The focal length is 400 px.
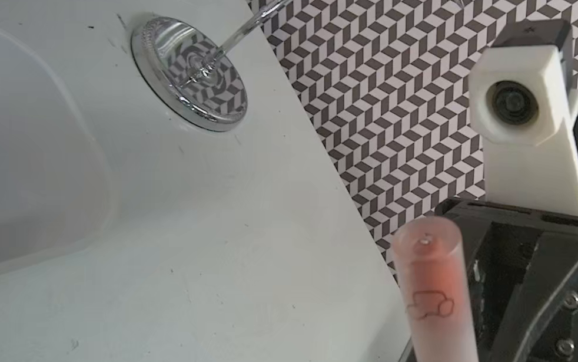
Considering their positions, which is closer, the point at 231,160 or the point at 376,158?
the point at 231,160

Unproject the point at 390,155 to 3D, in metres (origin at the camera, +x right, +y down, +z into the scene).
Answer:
(0.206, -0.046, 0.780)

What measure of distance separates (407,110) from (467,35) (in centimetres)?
17.6

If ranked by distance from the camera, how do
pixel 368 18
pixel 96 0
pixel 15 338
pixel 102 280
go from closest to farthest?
pixel 15 338 < pixel 102 280 < pixel 96 0 < pixel 368 18

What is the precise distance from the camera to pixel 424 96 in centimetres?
72.6

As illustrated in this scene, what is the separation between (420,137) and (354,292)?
310 millimetres

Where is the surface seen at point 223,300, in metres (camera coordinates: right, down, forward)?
(-0.060, 0.117, 0.456)

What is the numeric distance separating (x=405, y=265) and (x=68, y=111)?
412 mm

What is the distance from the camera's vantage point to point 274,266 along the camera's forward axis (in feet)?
1.756

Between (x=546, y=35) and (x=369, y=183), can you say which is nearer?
(x=546, y=35)

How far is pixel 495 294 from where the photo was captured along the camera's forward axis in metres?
0.173

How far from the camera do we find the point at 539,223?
156 mm

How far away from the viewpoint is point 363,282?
2.200ft

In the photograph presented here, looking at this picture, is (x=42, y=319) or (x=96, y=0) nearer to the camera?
(x=42, y=319)

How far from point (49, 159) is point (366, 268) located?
46.8cm

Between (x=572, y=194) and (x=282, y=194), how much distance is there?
1.584 feet

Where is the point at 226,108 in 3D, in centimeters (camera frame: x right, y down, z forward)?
(-7.4, -8.9, 58.0)

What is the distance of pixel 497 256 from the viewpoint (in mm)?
170

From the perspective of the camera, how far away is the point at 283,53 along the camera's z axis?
2.835ft

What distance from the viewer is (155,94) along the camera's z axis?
20.98 inches

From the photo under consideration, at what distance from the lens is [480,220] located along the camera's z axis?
0.168m

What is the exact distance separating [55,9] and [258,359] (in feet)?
1.283

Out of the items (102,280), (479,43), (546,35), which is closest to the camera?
(546,35)
